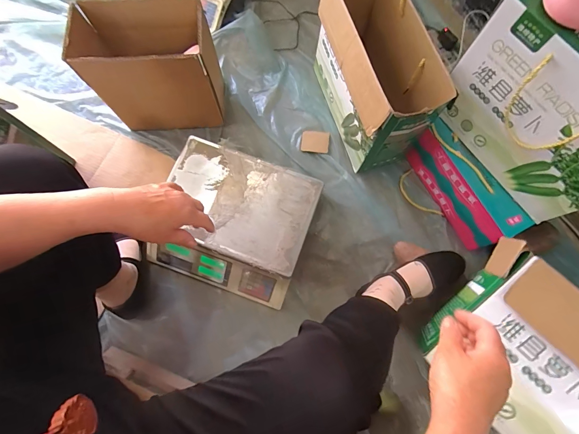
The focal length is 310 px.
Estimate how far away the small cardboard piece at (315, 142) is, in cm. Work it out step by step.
Endpoints: (300, 142), (329, 142)
Physical size ~ 7.8 cm
Size in pixels = 329 - 300 = 29 px
Depth = focal length * physical size / size in pixels = 310 * 7.8 / 29 = 83.4 cm
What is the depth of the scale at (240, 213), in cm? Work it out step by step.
Endpoints: (167, 178), (308, 228)
Physical size ~ 34.6 cm
Size in pixels = sqrt((308 - 167)**2 + (228 - 178)**2) = 150 px
Depth = focal length * physical size / size in pixels = 310 * 34.6 / 150 = 71.5 cm
